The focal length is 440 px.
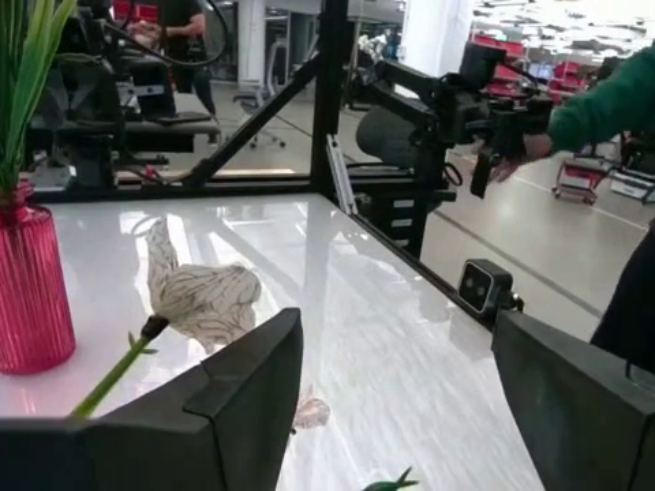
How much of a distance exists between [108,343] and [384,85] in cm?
54.5

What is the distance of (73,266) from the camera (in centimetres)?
50.2

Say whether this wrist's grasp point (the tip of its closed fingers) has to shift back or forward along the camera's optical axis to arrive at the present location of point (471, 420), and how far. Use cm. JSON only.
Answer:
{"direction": "forward", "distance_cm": 21.7}

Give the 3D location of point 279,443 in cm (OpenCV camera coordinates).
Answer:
(-0.9, 3.9, 8.6)

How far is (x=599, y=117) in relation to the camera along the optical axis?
55.9 centimetres

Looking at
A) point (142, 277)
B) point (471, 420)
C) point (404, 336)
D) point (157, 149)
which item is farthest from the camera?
point (157, 149)

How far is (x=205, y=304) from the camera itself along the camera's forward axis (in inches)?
5.74

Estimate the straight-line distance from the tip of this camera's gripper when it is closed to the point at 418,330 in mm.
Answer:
337

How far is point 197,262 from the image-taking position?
53.2 cm

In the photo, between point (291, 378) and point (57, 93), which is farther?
point (57, 93)

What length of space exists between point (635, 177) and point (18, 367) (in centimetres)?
552.5

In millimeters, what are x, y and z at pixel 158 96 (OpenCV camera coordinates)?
(-196, -175, 534)

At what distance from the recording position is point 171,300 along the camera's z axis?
0.146 m

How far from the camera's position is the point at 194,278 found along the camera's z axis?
14.6cm

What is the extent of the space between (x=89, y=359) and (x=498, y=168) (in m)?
0.526

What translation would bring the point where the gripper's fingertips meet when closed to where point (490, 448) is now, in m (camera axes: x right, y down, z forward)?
(0.097, 0.124, 0.195)

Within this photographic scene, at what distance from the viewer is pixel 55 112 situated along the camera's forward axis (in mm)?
484

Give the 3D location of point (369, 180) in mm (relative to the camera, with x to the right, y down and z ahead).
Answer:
(86, -131, 893)

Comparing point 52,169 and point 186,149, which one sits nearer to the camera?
point 52,169

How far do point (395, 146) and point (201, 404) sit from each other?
214.1 centimetres

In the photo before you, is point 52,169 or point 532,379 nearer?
point 532,379

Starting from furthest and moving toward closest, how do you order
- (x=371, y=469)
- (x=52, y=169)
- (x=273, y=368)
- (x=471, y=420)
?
(x=52, y=169), (x=471, y=420), (x=371, y=469), (x=273, y=368)

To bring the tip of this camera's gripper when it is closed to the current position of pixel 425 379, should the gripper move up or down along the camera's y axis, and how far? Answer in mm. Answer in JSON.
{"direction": "down", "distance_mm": 93}

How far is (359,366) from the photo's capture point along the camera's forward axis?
14.85 inches

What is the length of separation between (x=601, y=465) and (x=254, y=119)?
742 millimetres

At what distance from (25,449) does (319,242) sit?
1.904ft

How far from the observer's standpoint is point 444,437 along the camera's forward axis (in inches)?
12.22
